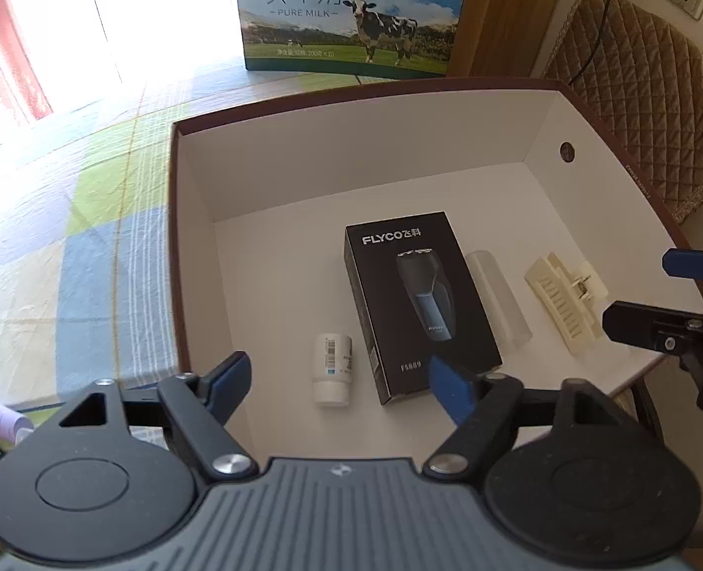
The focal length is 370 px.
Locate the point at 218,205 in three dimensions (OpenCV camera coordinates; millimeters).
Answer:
(-114, -68, 298)

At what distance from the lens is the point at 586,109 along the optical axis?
26.0 centimetres

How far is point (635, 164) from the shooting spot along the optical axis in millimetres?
229

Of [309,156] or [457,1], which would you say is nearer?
[309,156]

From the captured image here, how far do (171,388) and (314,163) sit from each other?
242mm

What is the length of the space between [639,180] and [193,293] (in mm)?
341

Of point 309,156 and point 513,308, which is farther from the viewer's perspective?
point 309,156

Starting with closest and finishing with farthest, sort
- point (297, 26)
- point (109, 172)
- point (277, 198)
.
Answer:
point (277, 198) < point (109, 172) < point (297, 26)

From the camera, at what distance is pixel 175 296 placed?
0.162m

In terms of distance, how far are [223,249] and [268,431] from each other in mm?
158

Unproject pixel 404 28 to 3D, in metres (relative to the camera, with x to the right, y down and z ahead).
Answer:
(0.067, -0.310, 0.367)

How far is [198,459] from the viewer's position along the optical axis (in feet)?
0.207

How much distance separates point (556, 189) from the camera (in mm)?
336

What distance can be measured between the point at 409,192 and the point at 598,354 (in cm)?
23.7

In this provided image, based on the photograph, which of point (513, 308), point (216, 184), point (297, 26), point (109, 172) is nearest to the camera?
point (513, 308)

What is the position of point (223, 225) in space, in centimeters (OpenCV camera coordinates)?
(-11.5, -5.3, 31.5)

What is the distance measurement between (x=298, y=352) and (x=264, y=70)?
391 millimetres

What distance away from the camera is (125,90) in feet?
1.382

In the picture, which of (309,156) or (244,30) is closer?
(309,156)

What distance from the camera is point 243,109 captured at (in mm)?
227

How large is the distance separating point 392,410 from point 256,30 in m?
0.457

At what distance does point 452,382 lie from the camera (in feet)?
0.392

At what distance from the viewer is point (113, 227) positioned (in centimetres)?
31.2
